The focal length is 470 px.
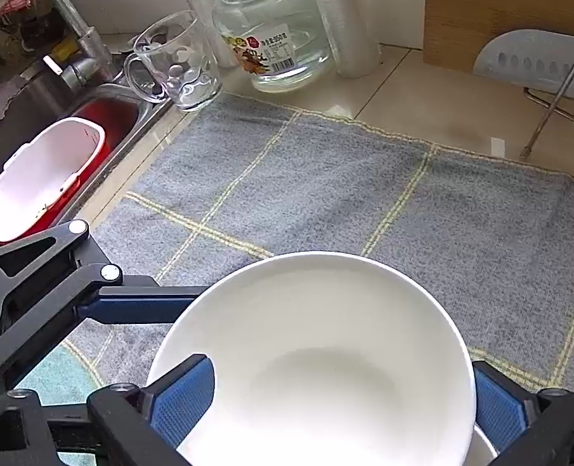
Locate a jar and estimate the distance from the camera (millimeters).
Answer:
(273,30), 422 millimeters

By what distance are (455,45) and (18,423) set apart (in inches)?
14.07

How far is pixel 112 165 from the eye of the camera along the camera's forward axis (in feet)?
1.675

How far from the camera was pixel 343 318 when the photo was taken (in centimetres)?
15.6

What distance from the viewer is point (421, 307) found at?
0.140 m

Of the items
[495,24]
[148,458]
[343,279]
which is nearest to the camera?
[148,458]

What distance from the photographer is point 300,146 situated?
16.56 inches

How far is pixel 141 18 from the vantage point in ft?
2.365

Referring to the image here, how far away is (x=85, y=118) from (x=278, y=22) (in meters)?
0.368

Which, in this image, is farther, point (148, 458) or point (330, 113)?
point (330, 113)

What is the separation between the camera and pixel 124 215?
0.442 metres

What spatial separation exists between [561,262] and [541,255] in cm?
1.5

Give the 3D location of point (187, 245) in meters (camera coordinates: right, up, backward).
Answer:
(-0.084, -0.010, -0.393)

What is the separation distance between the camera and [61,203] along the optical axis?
0.511m

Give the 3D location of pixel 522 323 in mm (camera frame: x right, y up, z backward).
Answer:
(144, -55, -260)

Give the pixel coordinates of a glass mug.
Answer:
[177,68]

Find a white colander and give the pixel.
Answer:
(39, 175)

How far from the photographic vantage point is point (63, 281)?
16.1cm

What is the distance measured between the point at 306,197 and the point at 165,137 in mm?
222

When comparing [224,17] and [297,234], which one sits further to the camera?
[224,17]
